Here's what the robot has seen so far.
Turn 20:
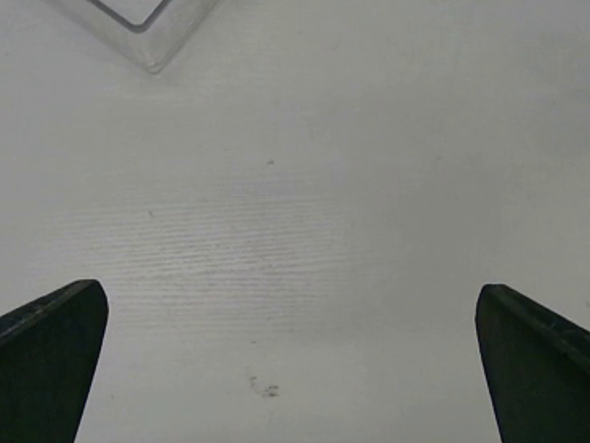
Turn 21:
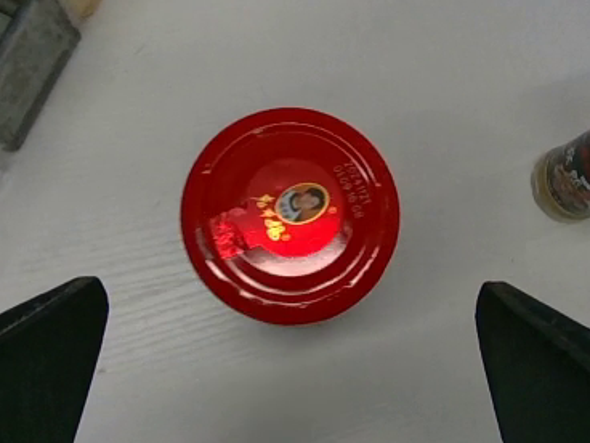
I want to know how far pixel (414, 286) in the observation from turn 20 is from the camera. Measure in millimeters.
364
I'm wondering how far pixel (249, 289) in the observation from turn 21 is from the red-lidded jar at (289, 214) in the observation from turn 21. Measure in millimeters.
24
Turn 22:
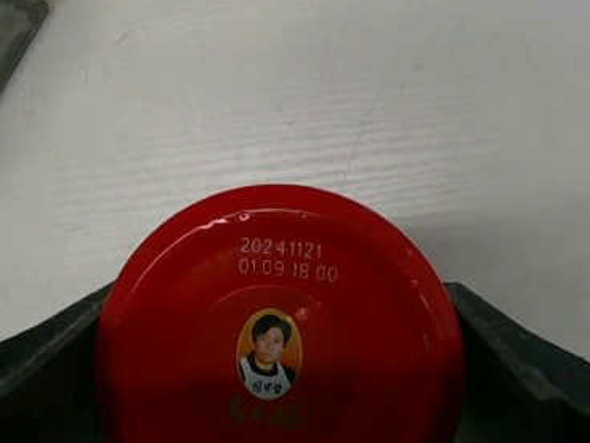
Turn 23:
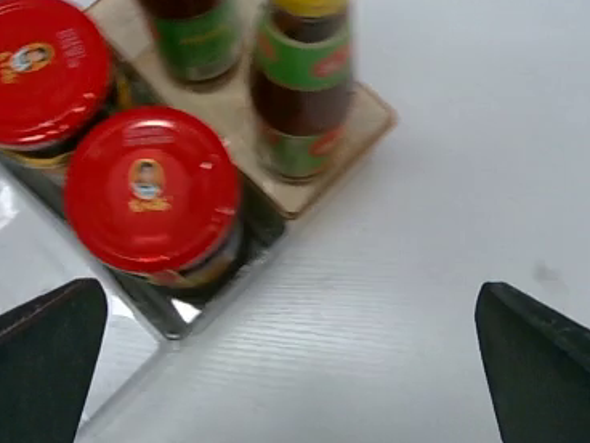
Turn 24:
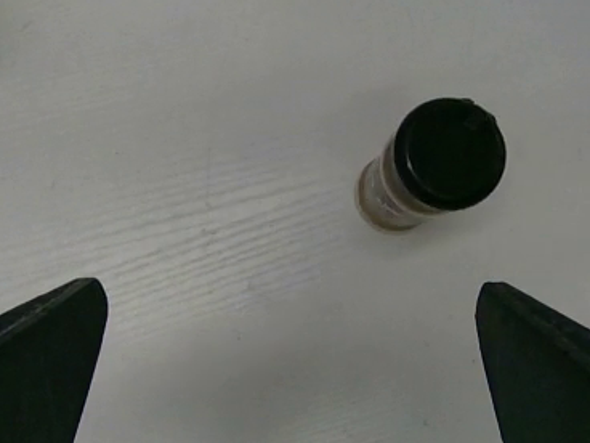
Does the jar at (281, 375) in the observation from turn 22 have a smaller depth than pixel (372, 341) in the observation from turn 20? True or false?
True.
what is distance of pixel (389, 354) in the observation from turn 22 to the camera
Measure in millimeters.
108
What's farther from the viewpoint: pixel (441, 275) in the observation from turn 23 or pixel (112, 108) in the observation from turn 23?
pixel (441, 275) in the observation from turn 23
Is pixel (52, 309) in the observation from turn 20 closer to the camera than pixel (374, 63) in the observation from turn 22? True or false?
True.
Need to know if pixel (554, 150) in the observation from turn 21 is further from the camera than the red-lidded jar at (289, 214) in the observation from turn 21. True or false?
True.
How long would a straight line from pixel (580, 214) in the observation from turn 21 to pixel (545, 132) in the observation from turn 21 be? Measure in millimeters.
51
